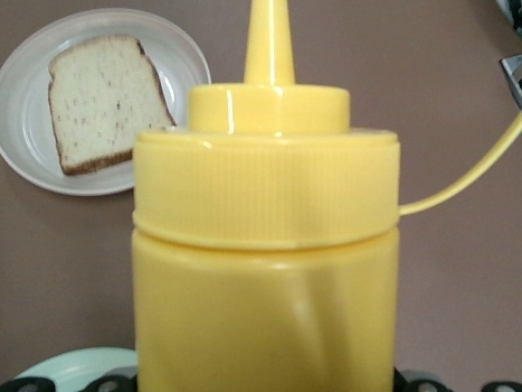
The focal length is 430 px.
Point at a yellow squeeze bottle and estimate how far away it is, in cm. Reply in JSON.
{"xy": [266, 216], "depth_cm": 7.0}
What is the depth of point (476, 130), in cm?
44.1
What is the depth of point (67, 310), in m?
0.349
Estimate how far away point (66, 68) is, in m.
0.414
